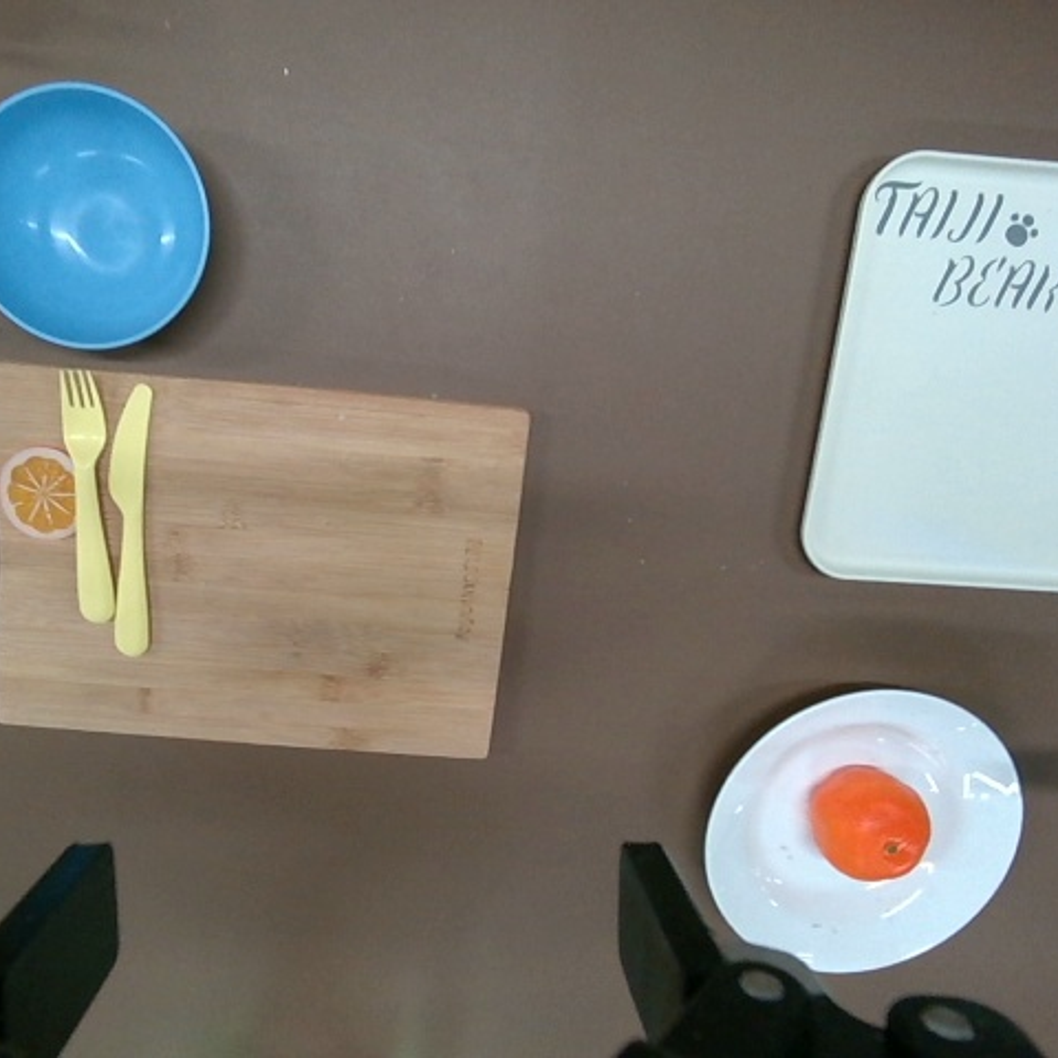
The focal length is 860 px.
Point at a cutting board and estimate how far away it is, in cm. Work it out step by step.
Location: (331, 530)
Opposite edges: (238, 741), (270, 386)
Apparent span = √((270 - 238)² + (741 - 386)²) = 356 px
Physical span ≈ 23.6 cm
Depth = focal length · physical span / apparent span = 860 · 23.6 / 356 = 57.0 cm
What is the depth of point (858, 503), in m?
0.56
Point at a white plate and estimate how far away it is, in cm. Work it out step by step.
Location: (781, 893)
Opposite edges: (717, 904), (1009, 758)
Apparent span = √((1009 - 717)² + (904 - 758)²) = 326 px
Physical span ≈ 22.7 cm
Depth = focal length · physical span / apparent span = 860 · 22.7 / 326 = 59.9 cm
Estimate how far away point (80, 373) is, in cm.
50.3
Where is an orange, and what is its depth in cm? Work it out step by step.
Location: (869, 816)
Opposite edges: (830, 861), (906, 784)
Apparent span = √((906 - 830)² + (861 - 784)²) = 108 px
Physical span ≈ 7.3 cm
Depth = focal length · physical span / apparent span = 860 · 7.3 / 108 = 58.1 cm
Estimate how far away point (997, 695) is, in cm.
59.9
